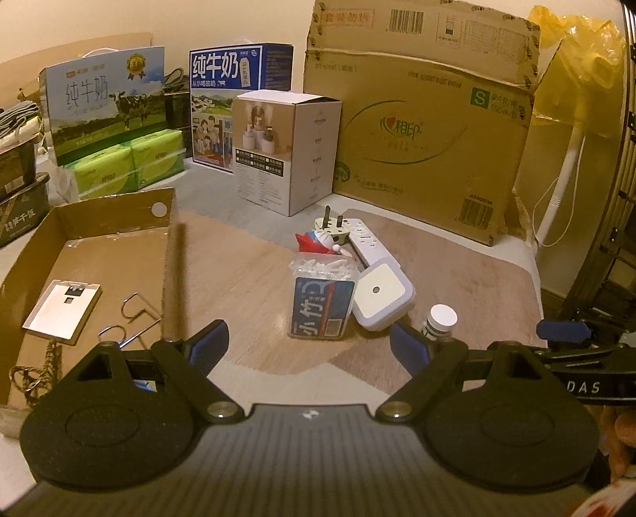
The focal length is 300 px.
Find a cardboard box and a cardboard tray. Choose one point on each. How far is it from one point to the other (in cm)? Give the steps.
Cardboard box: pixel (283, 168), depth ≈ 43.0 cm
Cardboard tray: pixel (111, 243), depth ≈ 36.9 cm
Offset in the image plane ≈ 27.9 cm
Depth offset = 43.0 - 36.9 = 6.1 cm
Straight-line distance = sqrt(offset in the image plane^2 + depth offset^2) = sqrt(27.9^2 + 6.1^2) = 28.6 cm
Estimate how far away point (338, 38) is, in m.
0.41
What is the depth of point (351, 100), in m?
0.46
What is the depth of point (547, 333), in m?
0.19
